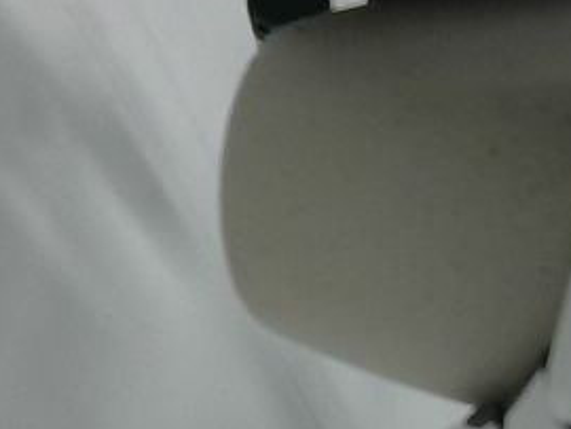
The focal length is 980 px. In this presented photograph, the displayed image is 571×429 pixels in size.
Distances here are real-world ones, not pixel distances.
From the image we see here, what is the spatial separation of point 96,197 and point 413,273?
22.2 cm

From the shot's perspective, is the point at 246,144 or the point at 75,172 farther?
the point at 75,172

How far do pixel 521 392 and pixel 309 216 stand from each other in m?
0.032

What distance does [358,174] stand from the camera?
11.0cm

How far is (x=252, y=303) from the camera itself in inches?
5.03

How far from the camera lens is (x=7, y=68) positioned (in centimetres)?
28.3

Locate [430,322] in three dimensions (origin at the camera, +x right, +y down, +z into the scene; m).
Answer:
(0.016, 0.012, 0.109)

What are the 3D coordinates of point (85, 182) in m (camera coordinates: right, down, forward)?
(-0.061, -0.010, 0.313)

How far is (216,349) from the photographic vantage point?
0.384 metres

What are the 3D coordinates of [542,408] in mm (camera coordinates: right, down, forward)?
(25, 19, 93)

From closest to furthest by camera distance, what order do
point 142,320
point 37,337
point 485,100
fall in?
point 485,100
point 37,337
point 142,320

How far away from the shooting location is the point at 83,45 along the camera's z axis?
314 millimetres

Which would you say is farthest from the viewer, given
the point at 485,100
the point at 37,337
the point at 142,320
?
the point at 142,320

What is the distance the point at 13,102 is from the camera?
11.18 inches

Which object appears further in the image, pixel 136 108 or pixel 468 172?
pixel 136 108

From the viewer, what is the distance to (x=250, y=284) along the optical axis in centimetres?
12.6

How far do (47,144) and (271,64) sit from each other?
0.186 meters

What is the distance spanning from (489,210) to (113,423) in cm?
24.1

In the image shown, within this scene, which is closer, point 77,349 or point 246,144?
point 246,144

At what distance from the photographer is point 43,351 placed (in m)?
0.292

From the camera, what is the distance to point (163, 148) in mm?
354

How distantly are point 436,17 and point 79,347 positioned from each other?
219 mm

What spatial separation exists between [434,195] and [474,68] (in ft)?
0.047
